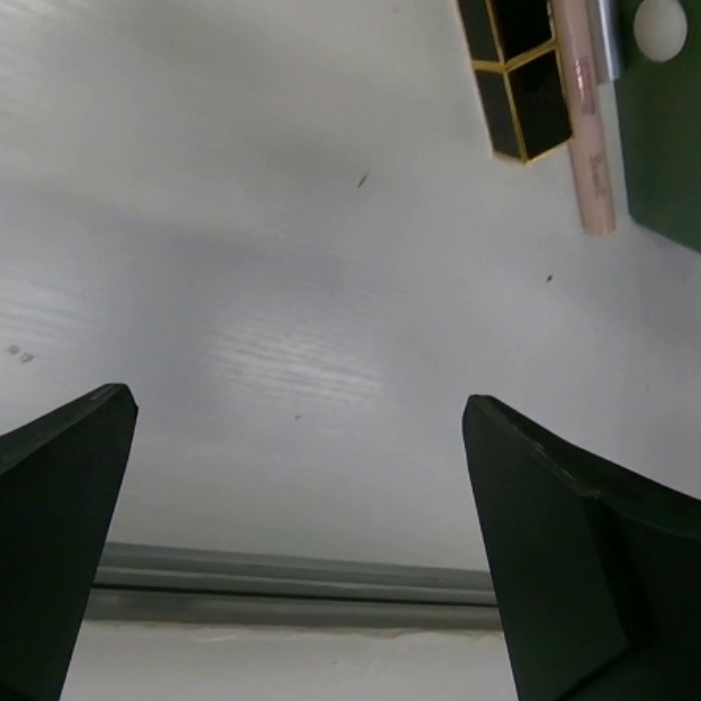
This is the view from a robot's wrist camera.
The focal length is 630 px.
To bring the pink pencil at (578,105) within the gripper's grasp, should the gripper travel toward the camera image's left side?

no

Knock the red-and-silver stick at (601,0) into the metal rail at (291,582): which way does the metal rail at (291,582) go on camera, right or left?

left

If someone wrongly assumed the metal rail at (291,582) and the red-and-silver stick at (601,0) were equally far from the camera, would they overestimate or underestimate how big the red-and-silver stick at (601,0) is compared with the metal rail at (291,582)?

overestimate

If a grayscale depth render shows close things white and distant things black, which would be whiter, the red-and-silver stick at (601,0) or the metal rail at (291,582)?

the red-and-silver stick

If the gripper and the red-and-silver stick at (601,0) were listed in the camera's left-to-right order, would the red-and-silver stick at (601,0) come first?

no

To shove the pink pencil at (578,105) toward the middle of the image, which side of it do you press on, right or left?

right

